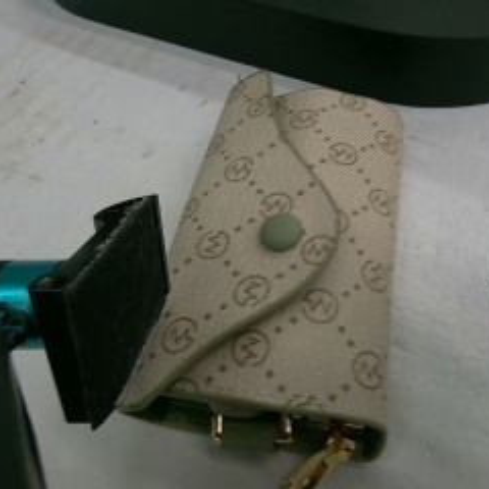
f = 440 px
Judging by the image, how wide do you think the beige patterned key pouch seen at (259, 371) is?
about 5.7cm

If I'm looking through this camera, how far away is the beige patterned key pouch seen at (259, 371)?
about 9.7cm

